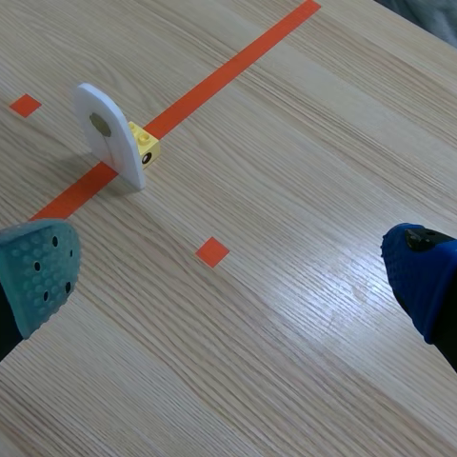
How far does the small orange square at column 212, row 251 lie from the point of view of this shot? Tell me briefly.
I'd say 29.9 cm.
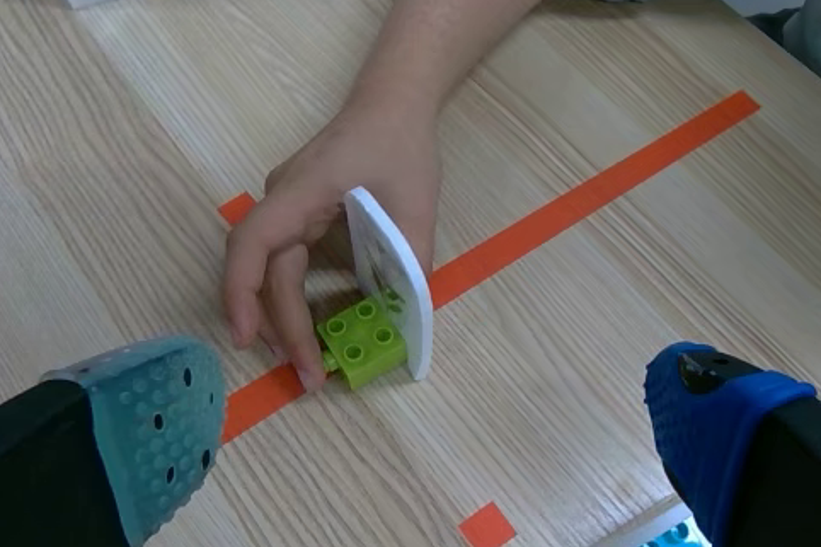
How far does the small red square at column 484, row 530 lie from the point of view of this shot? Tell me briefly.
I'd say 30.8 cm.
